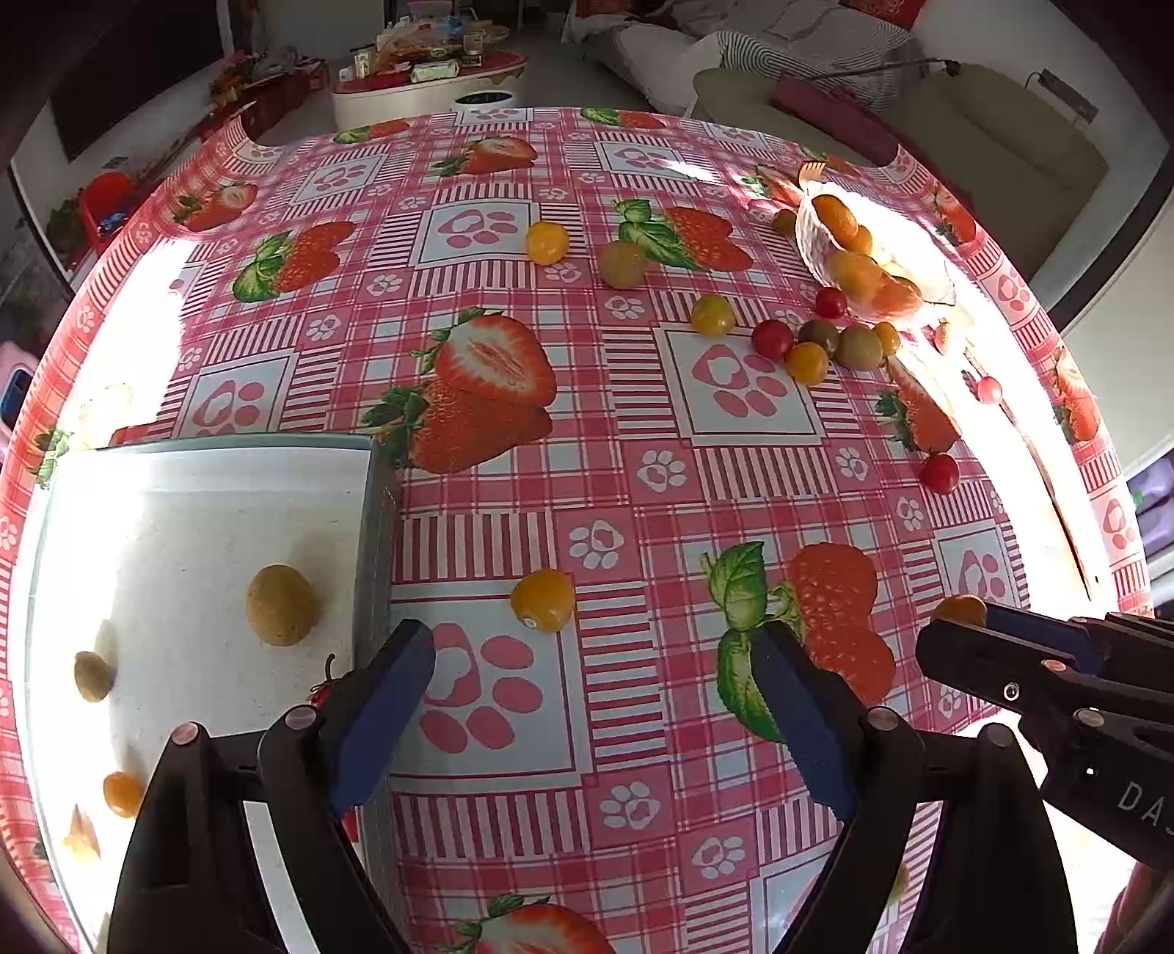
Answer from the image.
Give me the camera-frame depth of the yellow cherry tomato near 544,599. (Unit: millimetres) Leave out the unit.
140
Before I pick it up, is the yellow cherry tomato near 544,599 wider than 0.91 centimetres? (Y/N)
Y
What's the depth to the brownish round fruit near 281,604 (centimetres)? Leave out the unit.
11.5
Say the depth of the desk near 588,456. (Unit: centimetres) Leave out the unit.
17.3
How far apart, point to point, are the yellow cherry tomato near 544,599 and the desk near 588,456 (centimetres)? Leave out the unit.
6.0
